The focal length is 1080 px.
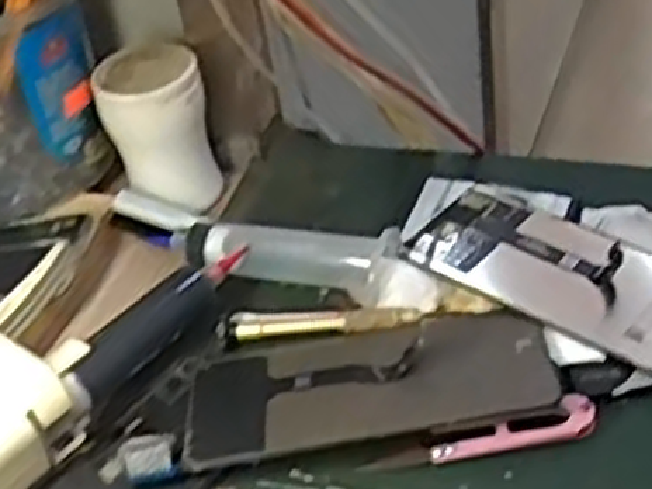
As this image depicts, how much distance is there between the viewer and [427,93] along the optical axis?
0.56 meters

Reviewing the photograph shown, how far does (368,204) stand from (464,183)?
53 mm

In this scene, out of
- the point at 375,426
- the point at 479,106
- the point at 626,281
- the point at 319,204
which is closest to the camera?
the point at 375,426

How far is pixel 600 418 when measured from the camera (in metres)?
0.45

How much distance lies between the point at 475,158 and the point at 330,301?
13.3 cm

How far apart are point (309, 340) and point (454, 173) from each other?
14.0cm

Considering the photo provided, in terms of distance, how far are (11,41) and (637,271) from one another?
12.62 inches

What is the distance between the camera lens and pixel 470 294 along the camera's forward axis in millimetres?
511

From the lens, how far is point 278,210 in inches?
22.64

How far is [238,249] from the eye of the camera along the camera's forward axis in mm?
554

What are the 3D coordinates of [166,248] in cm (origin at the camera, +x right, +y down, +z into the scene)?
(-8.2, 0.2, 56.6)

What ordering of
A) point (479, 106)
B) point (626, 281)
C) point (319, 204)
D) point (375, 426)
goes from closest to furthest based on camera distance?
point (375, 426) → point (626, 281) → point (319, 204) → point (479, 106)

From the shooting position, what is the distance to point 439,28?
1318mm

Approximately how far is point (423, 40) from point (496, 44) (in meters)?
0.09

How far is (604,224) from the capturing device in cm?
54.2

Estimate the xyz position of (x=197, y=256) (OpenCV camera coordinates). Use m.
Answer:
(-0.065, 0.006, 0.558)

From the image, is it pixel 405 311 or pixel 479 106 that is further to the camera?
pixel 479 106

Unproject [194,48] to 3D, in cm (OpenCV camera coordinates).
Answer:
(-7.0, -10.5, 58.7)

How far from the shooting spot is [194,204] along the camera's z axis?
0.60 m

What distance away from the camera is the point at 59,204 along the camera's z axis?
0.60 metres

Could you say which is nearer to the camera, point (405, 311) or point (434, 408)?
point (434, 408)

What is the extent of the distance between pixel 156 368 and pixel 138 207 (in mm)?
104
